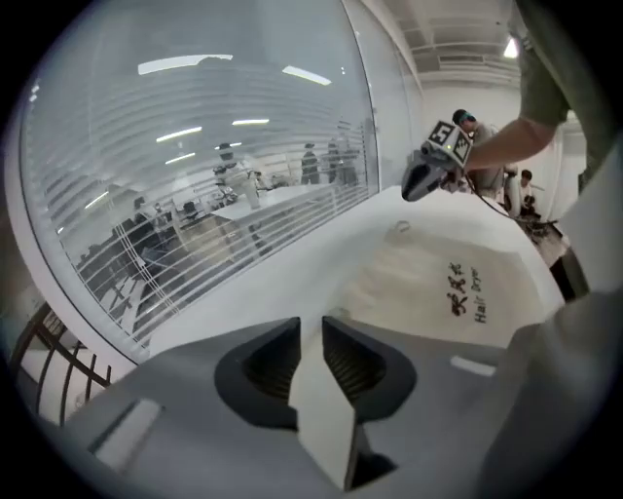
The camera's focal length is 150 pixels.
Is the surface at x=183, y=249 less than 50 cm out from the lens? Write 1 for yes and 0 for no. 1
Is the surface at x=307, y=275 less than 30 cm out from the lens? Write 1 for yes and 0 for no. 1
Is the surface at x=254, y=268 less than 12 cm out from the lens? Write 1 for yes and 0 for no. 0
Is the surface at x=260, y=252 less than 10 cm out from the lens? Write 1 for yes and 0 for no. 0
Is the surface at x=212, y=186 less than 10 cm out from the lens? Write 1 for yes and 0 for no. 0
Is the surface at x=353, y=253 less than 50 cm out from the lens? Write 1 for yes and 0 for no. 1
